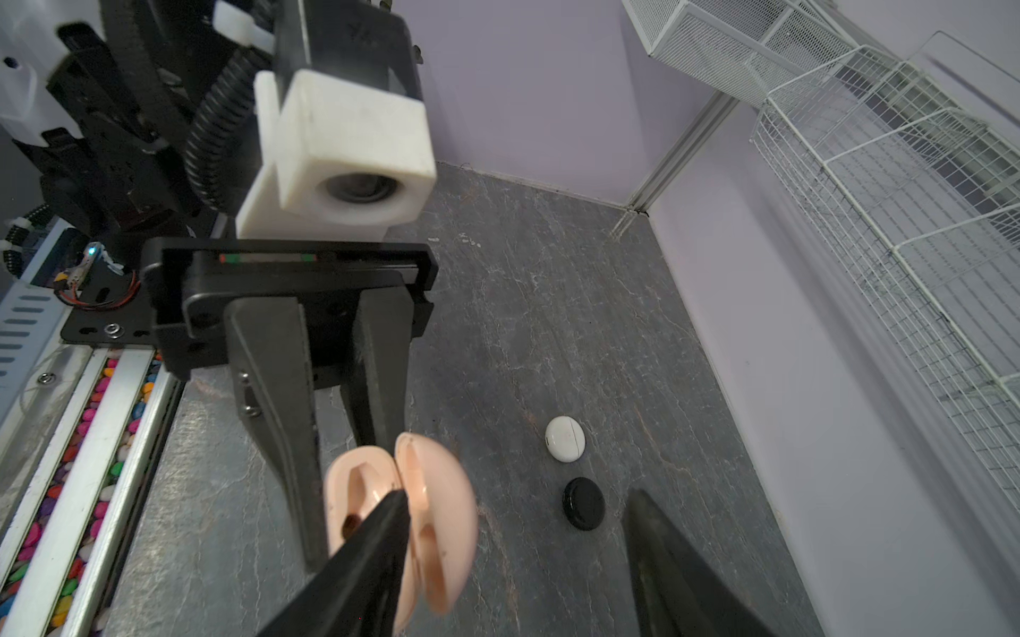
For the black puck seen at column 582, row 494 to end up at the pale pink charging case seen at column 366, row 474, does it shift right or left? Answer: left
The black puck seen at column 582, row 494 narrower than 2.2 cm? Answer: no
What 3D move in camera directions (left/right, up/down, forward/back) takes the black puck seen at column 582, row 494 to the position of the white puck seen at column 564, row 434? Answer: 1.5 cm left, 5.3 cm up, 2.7 cm forward
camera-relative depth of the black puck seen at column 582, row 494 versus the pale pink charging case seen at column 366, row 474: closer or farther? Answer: farther
